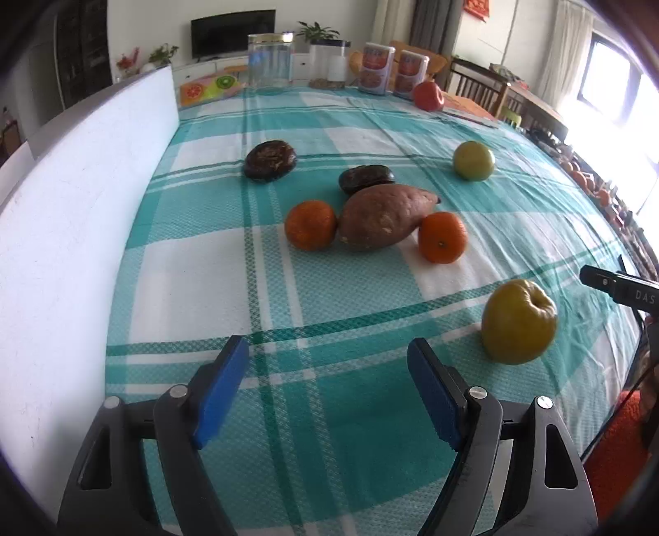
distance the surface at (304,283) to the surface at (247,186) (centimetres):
10.7
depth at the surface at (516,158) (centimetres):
35.1
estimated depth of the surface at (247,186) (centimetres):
19.6
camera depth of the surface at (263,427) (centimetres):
9.7
